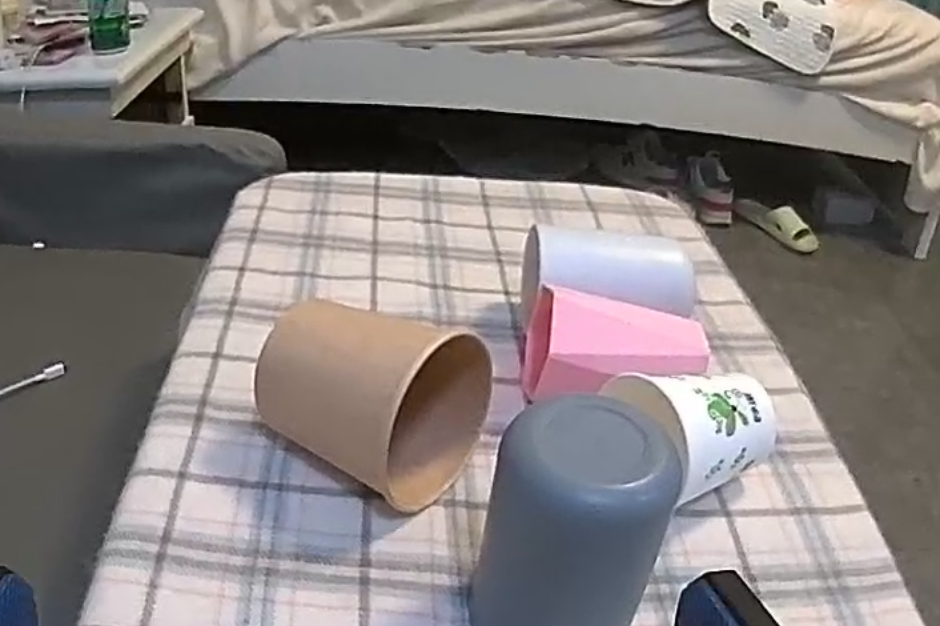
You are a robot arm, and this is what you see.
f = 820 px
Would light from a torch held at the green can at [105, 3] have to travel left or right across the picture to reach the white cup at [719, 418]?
right
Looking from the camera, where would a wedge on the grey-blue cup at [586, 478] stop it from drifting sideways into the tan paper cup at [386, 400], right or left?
left
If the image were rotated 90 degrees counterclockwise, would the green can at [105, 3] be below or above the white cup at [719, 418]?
below
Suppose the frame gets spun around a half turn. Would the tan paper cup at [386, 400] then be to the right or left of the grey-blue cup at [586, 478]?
right
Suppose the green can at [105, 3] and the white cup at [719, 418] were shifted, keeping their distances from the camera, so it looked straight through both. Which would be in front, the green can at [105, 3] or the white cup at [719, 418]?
the white cup
